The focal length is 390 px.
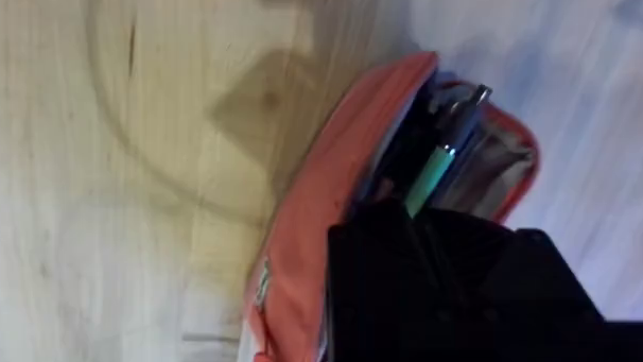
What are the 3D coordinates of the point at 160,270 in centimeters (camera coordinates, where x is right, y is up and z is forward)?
(-11.7, -6.5, 28.1)

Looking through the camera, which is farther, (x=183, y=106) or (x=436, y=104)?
(x=183, y=106)

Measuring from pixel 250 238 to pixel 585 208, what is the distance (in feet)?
0.809

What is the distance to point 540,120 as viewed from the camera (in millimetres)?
260

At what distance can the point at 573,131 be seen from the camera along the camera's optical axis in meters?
0.264

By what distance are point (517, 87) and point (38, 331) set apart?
38.8 centimetres

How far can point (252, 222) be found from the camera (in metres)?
0.272

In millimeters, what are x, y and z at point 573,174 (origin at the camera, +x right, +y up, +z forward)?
(179, 4, 275)

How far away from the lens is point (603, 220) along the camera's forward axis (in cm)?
29.1

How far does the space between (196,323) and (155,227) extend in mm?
87

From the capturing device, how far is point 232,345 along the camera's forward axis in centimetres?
31.1

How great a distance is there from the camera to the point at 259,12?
0.224 m

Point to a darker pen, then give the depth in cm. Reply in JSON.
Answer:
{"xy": [458, 118], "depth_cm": 20.1}

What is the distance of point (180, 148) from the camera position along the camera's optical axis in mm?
249

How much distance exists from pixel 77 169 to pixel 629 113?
368mm

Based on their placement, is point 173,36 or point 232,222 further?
point 232,222

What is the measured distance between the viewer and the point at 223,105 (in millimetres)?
241

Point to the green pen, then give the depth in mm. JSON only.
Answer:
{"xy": [432, 175], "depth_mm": 196}

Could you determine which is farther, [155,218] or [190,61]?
[155,218]
